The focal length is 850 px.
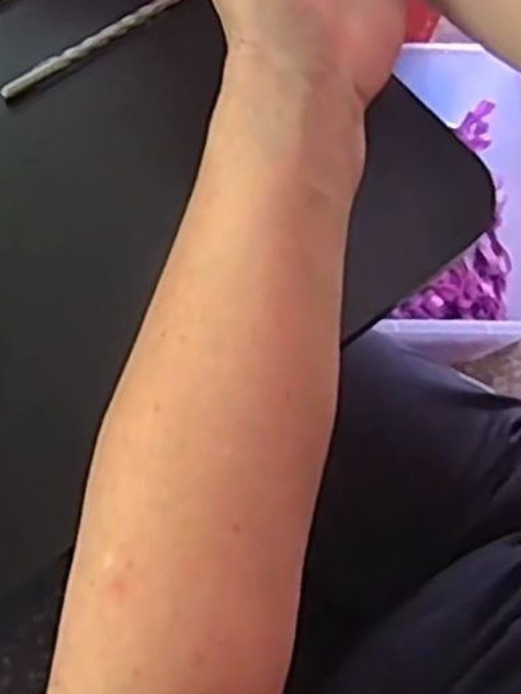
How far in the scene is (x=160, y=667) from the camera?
232 mm

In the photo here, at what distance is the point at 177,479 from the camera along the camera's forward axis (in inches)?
9.73

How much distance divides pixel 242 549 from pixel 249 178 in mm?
117

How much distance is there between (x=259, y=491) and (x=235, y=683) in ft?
0.171

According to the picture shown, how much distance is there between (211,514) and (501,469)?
289 millimetres

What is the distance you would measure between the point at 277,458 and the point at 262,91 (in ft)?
0.401

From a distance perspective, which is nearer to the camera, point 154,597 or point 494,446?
point 154,597

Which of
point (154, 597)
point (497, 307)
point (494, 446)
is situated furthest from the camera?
point (497, 307)

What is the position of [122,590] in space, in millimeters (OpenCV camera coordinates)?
(-38, 66, 239)

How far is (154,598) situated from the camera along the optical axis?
0.777 feet

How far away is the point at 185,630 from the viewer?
237 millimetres

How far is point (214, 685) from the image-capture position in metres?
0.239

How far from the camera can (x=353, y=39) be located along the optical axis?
297mm

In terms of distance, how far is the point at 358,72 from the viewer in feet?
0.981

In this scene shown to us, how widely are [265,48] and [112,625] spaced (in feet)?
0.615

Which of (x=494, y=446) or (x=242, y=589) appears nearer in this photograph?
(x=242, y=589)

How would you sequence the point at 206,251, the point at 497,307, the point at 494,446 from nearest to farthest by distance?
the point at 206,251, the point at 494,446, the point at 497,307

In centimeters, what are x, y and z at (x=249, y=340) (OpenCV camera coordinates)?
(-0.4, -0.2, 26.1)

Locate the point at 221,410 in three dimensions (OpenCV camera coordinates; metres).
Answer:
(-0.012, 0.018, 0.254)

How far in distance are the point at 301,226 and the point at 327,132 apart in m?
0.036

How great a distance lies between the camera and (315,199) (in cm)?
28.6

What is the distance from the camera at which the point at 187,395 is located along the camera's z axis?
10.09 inches
